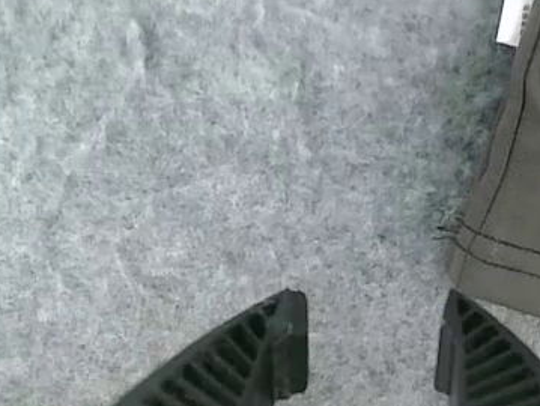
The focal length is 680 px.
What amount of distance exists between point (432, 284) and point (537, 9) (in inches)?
3.51

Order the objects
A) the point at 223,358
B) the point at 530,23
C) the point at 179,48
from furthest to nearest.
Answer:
the point at 179,48
the point at 530,23
the point at 223,358

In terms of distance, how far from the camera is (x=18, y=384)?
22.1 centimetres

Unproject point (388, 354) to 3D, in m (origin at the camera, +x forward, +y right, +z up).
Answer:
(0.217, 0.038, -0.049)

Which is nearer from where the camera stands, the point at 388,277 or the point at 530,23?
the point at 530,23

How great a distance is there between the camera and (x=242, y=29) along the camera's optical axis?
20.0 cm

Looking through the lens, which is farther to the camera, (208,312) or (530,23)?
(208,312)

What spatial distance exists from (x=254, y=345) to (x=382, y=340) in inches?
4.16

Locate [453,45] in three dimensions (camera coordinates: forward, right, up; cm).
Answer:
(19.9, 5.5, 4.7)

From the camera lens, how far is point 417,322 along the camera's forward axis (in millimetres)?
215

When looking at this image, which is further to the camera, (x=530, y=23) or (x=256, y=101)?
(x=256, y=101)

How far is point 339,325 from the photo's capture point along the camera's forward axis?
215 millimetres

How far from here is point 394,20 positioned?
0.20 m

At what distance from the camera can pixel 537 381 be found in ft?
0.33

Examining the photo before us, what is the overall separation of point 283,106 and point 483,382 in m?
0.12

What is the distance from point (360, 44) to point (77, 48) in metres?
0.08

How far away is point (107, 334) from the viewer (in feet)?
0.71

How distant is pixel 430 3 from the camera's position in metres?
0.20

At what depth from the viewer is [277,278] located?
0.21m

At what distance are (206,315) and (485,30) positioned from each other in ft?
0.40

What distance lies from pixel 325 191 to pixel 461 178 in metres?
0.04

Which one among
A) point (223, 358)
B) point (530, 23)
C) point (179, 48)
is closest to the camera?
point (223, 358)

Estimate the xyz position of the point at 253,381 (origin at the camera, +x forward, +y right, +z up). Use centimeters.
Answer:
(11.1, -0.3, -2.9)
